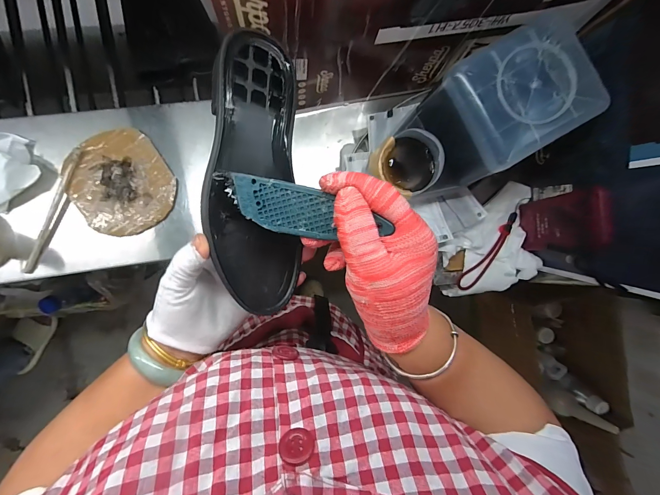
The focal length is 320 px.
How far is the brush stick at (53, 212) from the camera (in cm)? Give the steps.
Endpoints: (80, 147), (31, 272)
Real size ≈ 20.0 cm
Apparent size = √((80 - 31)² + (272 - 147)²) = 134 px
Depth = focal length × real size / apparent size = 320 × 20.0 / 134 = 47.8 cm
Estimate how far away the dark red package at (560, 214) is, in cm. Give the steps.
Endpoints: (520, 218), (612, 218)
Real size ≈ 13.2 cm
Apparent size = 612 - 520 = 92 px
Depth = focal length × real size / apparent size = 320 × 13.2 / 92 = 45.9 cm
